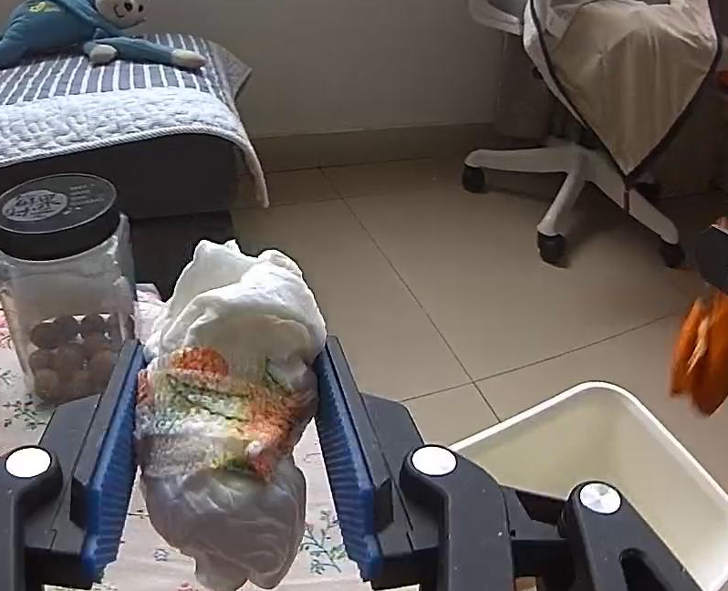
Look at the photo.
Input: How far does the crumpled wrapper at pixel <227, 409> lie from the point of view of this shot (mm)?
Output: 97
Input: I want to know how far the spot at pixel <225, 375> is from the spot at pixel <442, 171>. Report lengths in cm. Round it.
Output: 136
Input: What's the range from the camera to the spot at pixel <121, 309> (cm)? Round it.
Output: 37
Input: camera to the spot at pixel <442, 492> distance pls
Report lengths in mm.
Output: 77
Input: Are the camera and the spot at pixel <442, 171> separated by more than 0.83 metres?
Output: Yes
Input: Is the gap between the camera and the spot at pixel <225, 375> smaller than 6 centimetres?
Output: No
